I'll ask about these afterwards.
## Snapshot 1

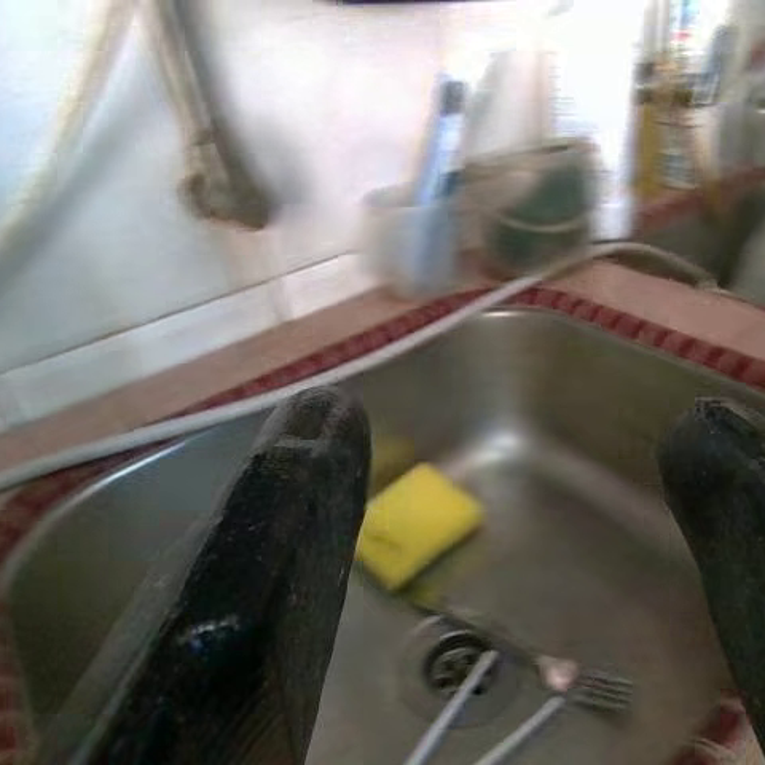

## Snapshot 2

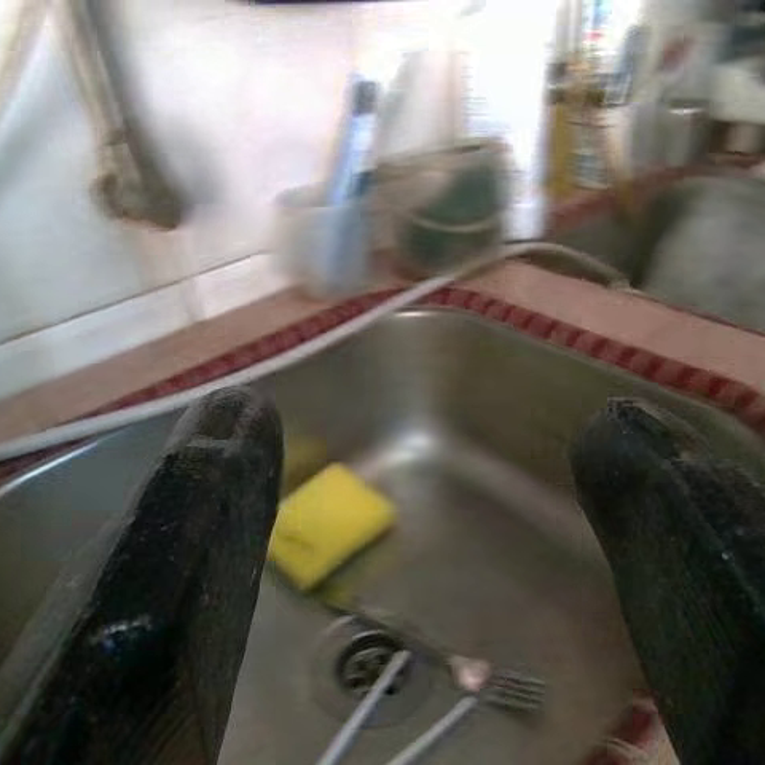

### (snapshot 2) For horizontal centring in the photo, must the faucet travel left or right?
right

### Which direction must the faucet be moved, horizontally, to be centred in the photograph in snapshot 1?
right

